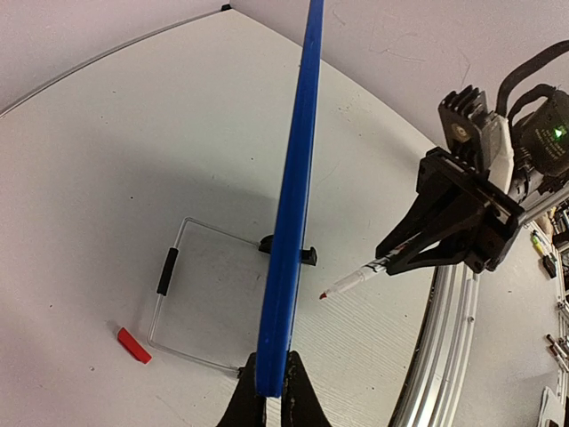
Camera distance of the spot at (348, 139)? 55.5 cm
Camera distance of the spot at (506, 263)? 55.8 cm
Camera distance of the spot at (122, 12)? 45.1 cm
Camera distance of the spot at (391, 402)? 31.9 cm
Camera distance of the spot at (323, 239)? 41.4 cm
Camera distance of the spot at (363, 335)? 35.8 cm
